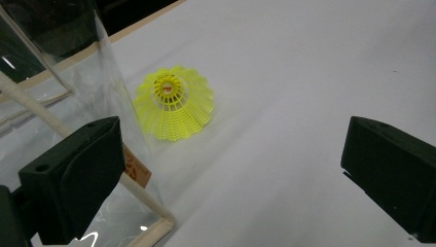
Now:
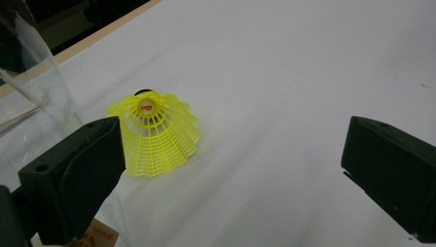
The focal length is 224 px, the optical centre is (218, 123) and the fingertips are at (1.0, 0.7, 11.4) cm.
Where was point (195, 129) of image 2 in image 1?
[210, 100]
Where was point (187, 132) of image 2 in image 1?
[203, 105]
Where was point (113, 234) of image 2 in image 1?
[148, 172]
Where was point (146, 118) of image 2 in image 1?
[166, 98]
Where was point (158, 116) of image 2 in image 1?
[177, 96]
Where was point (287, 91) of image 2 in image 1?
[285, 77]
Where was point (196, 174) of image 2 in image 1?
[210, 138]
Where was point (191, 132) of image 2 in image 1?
[206, 104]
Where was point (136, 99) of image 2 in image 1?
[158, 81]
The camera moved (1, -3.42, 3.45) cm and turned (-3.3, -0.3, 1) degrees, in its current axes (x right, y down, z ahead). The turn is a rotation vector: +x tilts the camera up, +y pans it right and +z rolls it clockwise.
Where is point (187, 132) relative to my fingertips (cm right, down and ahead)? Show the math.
Match in image 1: (203, 105)
Lens distortion: small
With the camera's turn undone = (203, 105) rotated by (3.3, 0.3, -1) degrees = (204, 92)
Parallax in y = 92 - 132 = -40 px
Pixels from centre = 92 - 123 = -31 px
Depth = (focal length * move down - pixels from centre * move ahead) / parallax = (224 * (-3.42) - (-31) * 3.45) / (-40) = (-766.08 - (-106.95)) / (-40) = -659.13 / (-40) = 16.5 cm
Right of the camera = (x - centre x) * depth / focal length = (187 - 218) * 16.5 / 224 = -2.3 cm
Down from the camera = (y - centre y) * depth / focal length = (132 - 123) * 16.5 / 224 = 0.7 cm
From the fingertips = (right, down, depth) - fingertips = (-2.3, 0.7, 16.5) - (1.0, 0.7, 11.4) = (-3.3, 0.0, 5.1) cm
If I closed now, would that point be between the fingertips? no
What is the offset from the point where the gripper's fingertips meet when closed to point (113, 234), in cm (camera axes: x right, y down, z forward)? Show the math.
Match in image 1: (148, 172)
Lens distortion: small
With the camera's turn undone = (148, 172) rotated by (3.3, 0.3, -1) degrees = (151, 160)
Parallax in y = 160 - 234 = -74 px
Pixels from centre = 160 - 123 = 37 px
Depth = (focal length * move down - pixels from centre * move ahead) / parallax = (224 * (-3.42) - 37 * 3.45) / (-74) = (-766.08 - 127.65) / (-74) = -893.73 / (-74) = 12.1 cm
Right of the camera = (x - centre x) * depth / focal length = (113 - 218) * 12.1 / 224 = -5.7 cm
Down from the camera = (y - centre y) * depth / focal length = (234 - 123) * 12.1 / 224 = 6.0 cm
From the fingertips = (right, down, depth) - fingertips = (-5.7, 6.0, 12.1) - (1.0, 0.7, 11.4) = (-6.7, 5.3, 0.7) cm
If I closed now, would that point be between the fingertips? no
